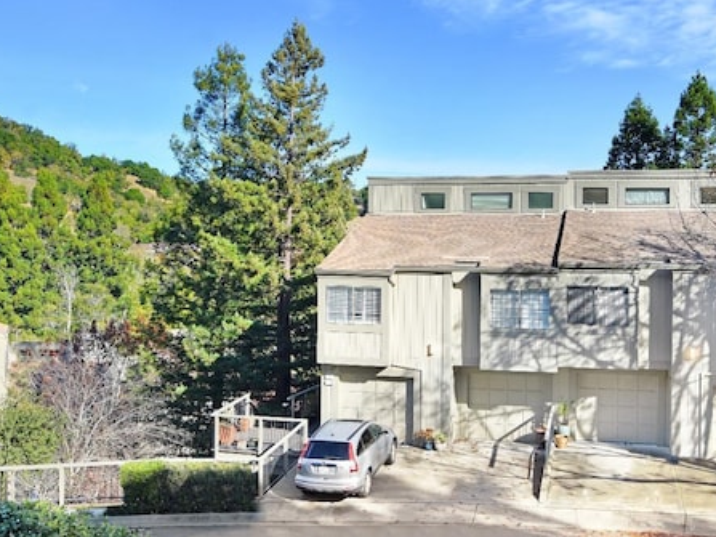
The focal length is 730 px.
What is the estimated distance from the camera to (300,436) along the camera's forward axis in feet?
70.9

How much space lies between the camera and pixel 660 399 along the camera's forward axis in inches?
817

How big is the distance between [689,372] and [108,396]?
18.7 meters

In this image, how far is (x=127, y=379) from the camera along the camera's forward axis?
32.7m

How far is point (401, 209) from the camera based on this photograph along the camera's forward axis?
1040 inches

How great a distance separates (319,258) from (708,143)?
24.0 m

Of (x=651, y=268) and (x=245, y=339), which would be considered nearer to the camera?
(x=651, y=268)

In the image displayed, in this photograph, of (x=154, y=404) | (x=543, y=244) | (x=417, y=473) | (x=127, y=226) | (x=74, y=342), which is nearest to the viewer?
(x=417, y=473)

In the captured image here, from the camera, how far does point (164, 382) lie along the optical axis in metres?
31.9

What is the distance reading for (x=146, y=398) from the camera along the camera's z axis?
91.7 ft

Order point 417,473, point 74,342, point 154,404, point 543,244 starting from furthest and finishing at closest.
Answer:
1. point 74,342
2. point 154,404
3. point 543,244
4. point 417,473

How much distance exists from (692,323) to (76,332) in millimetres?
33430

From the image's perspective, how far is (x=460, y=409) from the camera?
73.2 feet

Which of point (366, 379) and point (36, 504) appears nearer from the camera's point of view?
point (36, 504)

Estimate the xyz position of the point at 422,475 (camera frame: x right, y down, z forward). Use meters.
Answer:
(1.65, 5.29, 18.69)

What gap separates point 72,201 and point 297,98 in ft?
112

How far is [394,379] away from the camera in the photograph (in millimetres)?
21883

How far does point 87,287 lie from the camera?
4552 centimetres

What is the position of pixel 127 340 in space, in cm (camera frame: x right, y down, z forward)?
(-1146, 358, 3711)

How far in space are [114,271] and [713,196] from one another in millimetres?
35963

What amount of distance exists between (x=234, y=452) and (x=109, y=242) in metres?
30.6

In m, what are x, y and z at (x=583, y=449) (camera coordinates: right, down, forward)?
(6.44, 5.16, 20.50)

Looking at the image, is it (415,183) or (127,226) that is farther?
(127,226)
